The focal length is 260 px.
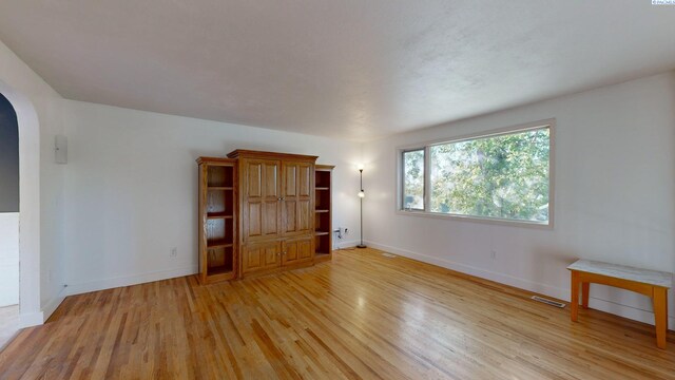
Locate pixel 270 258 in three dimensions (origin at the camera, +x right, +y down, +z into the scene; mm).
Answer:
(-1054, 1071, 4059)

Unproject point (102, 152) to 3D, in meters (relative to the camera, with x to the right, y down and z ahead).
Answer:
(-3.09, -0.49, 3.39)

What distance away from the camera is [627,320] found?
2607mm

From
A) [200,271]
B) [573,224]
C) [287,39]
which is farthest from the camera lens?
[200,271]

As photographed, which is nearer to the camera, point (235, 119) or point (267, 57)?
point (267, 57)

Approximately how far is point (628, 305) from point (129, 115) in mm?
6302

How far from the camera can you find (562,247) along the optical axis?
3.11m

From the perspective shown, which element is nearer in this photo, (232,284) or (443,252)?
(232,284)

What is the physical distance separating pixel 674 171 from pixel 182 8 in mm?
4330

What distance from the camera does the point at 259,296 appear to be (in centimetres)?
322

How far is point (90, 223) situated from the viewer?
131 inches

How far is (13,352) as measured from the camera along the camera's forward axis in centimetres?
211

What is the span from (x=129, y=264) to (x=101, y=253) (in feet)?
1.10

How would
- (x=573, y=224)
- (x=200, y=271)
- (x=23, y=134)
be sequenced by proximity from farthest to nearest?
(x=200, y=271) → (x=573, y=224) → (x=23, y=134)

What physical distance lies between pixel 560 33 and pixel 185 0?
2.47 meters

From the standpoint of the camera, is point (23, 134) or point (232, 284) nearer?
point (23, 134)

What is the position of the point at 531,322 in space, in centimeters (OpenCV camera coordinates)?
(194, 132, 258)

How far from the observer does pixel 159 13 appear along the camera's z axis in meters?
1.61

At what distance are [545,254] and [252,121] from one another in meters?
4.55

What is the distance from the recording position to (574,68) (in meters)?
2.35

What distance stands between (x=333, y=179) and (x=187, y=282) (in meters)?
3.19

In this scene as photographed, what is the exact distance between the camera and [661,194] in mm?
2504

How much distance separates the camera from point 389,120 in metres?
4.11
